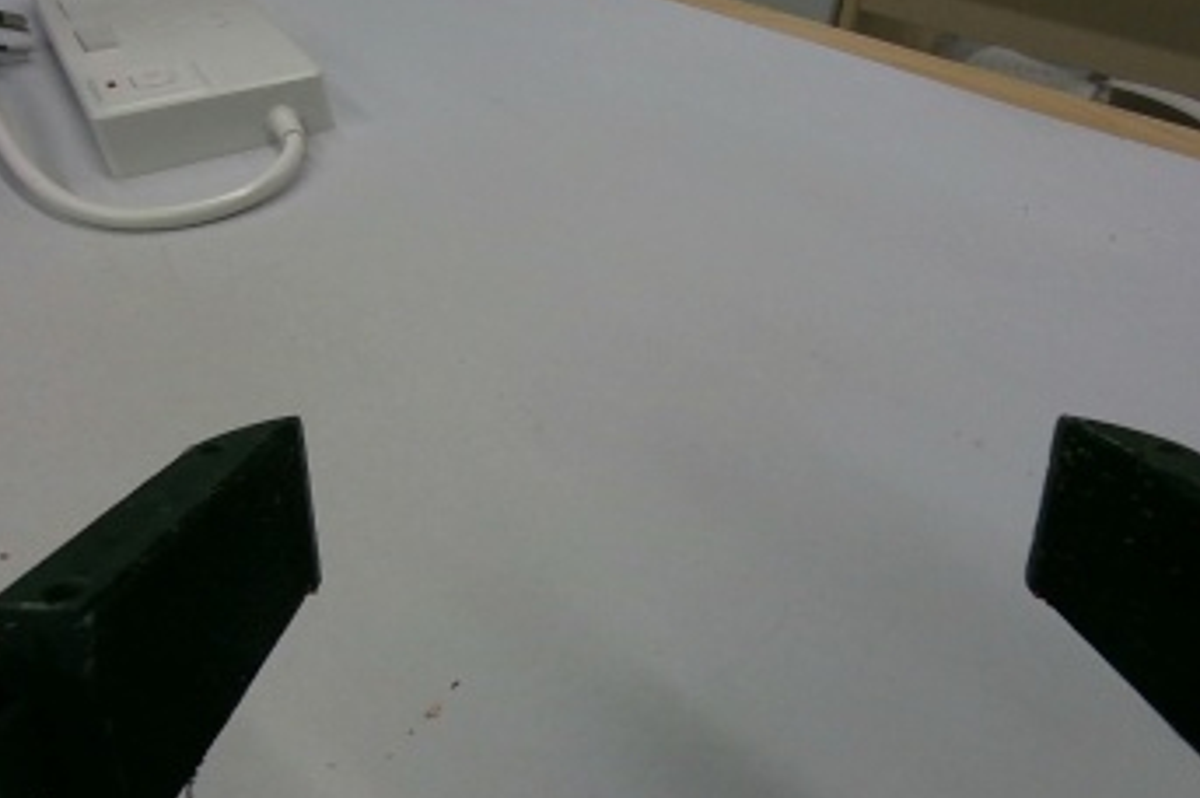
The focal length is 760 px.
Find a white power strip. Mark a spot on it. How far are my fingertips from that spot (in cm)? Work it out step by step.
Where the fingertips would meet: at (660, 435), depth ≈ 11.2 cm
White power strip: at (183, 64), depth ≈ 30.1 cm
Forward = object depth − fingertip depth = 30.1 − 11.2 = 18.9 cm
Right of the fingertips ≈ -17.5 cm
Down from the fingertips ≈ -13.7 cm
Distance = √(forward² + right² + down²) = √(18.9² + (-17.5)² + (-13.7)²) = 29.2 cm
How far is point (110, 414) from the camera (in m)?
0.199
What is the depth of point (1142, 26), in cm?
117.5
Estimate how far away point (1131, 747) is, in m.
0.146
